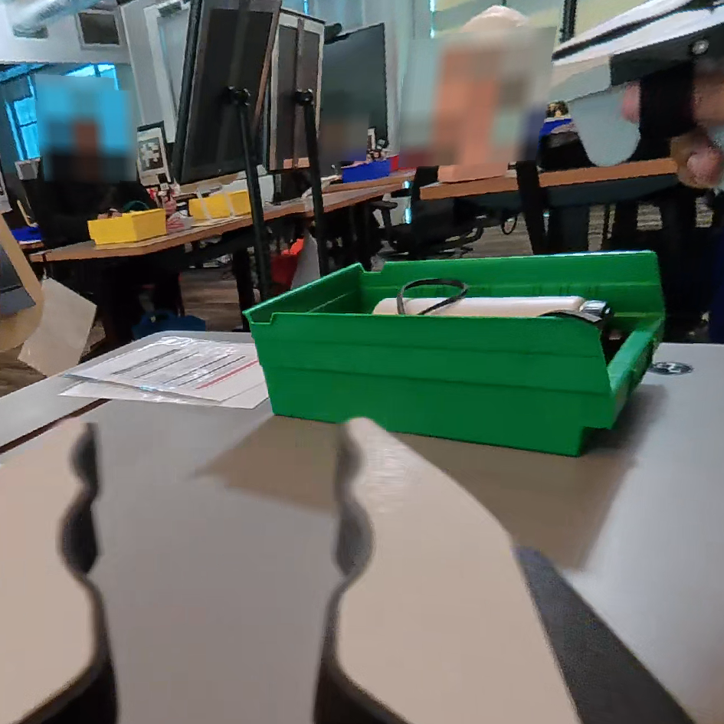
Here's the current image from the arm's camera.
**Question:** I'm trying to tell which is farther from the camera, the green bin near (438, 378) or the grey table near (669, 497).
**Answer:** the green bin

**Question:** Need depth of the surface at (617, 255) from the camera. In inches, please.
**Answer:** 24.1 in

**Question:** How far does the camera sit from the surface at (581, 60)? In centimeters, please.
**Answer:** 38.0 cm

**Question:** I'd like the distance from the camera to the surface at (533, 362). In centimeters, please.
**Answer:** 45.8 cm

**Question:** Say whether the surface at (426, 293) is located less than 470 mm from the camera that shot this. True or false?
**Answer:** false

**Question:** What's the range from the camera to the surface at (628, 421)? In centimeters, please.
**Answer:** 52.5 cm

